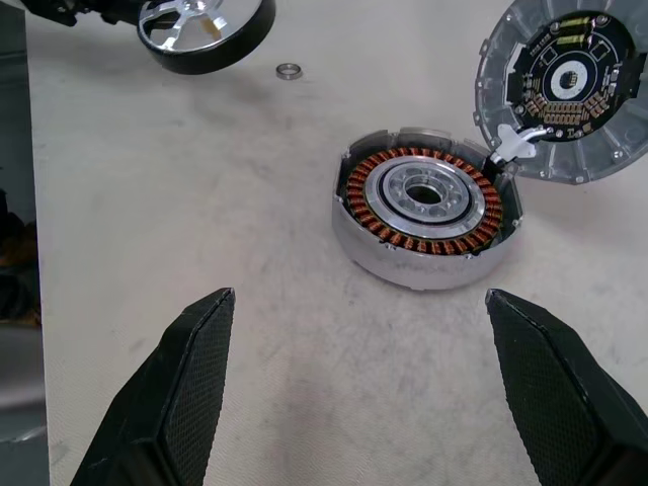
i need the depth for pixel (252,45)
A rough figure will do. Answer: ~23 cm
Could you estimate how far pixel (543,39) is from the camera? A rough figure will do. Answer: ~17 cm
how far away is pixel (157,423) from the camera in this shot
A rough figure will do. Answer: ~6 cm
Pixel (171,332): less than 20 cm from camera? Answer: Yes
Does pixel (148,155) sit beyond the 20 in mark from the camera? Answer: No
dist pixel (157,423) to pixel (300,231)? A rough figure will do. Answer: ~15 cm
